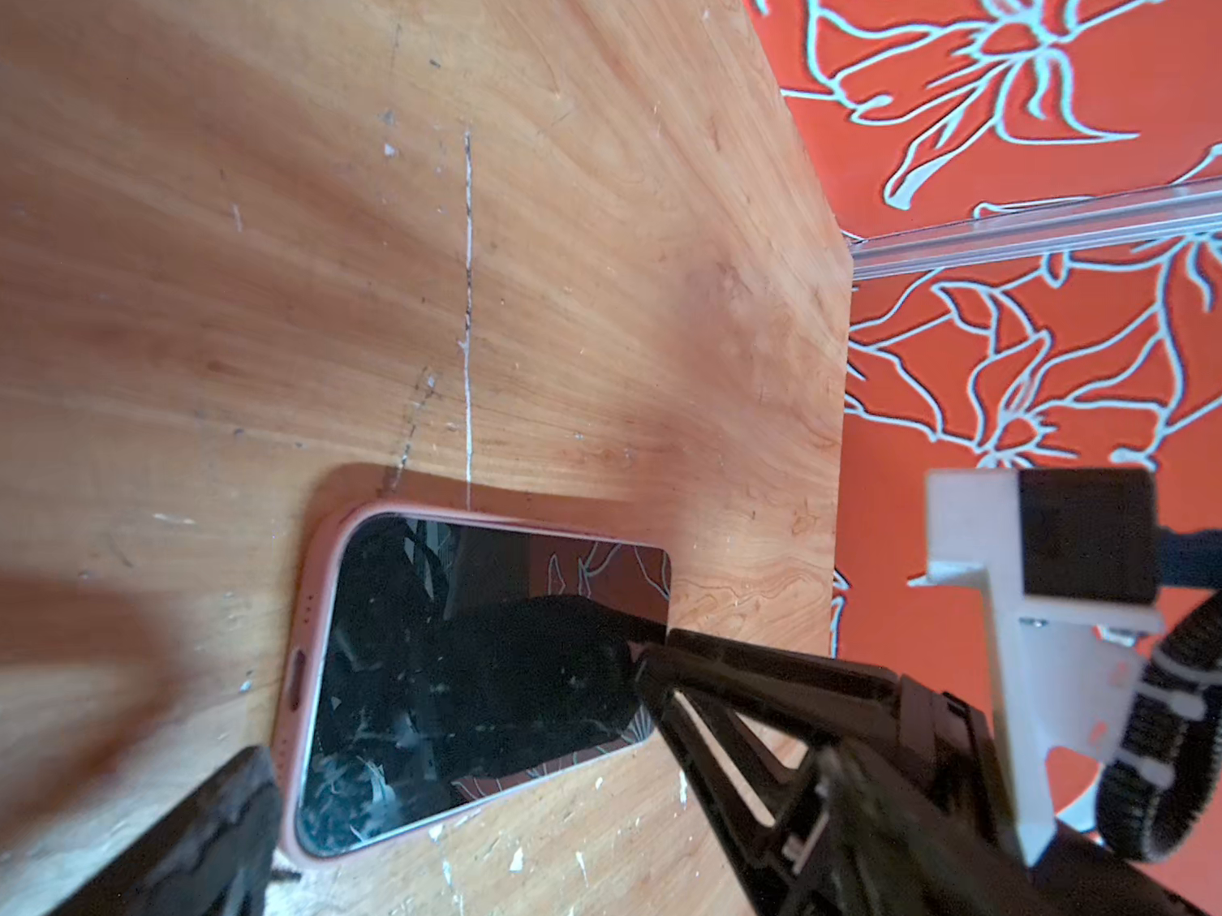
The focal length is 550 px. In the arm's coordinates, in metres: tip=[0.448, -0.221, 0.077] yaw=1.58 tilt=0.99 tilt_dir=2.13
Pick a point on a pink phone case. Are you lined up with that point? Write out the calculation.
Pink phone case: pixel (317, 579)
Going straight down, the gripper lands at: (363, 699)
Gap right in the image: about -0.010 m
Gap up in the image: about 0.027 m
Image right, in the arm's axes = (cos(yaw), sin(yaw)) = (cos(1.58), sin(1.58)) = (-0.009, 1.000)
Image up, in the arm's axes = (-sin(yaw), cos(yaw)) = (-1.000, -0.009)
Move = gap right * image right + gap up * image up = -0.010 * (-0.009, 1.000) + 0.027 * (-1.000, -0.009) = (-0.027, -0.010) m
New position = tip + move = (0.448, -0.221) + (-0.027, -0.010) = (0.421, -0.231) m
Length of the move = sqrt((-0.027)^2 + (-0.010)^2) = 0.029 m
Lined up (within 0.02 m)? 0.029 >= 0.02, so no
